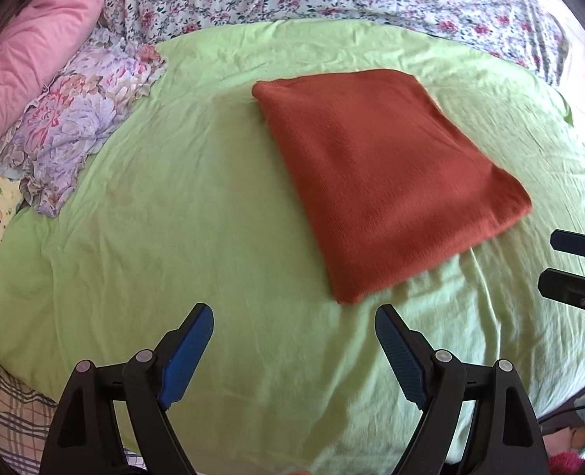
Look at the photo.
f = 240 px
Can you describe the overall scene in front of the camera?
A piece of reddish-brown fabric lies spread out on a pale green cover. Floral and pink fabrics are around the edges, and dark gripper parts with blue pads reach in from the bottom.
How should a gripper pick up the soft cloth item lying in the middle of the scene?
Pinch a corner or edge gently between the fingers and lift slowly so the fabric doesn't snag or bunch up.
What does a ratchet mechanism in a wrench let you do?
It lets you keep turning a fastener in one direction without lifting the wrench off to reposition it.
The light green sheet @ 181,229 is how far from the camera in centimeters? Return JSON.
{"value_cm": 21.9}
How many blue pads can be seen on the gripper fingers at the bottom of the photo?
Two blue pads can be seen.
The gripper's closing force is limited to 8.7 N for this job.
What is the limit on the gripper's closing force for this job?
The closing force is limited to 8.7 N.
